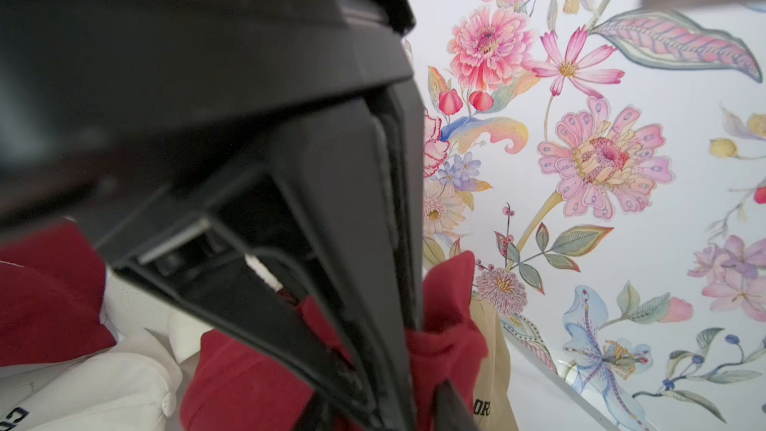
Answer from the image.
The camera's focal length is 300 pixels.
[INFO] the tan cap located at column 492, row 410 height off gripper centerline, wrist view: down 25.1cm
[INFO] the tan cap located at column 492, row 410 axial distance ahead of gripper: 16.3cm
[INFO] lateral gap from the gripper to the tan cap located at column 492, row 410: right 12.7cm
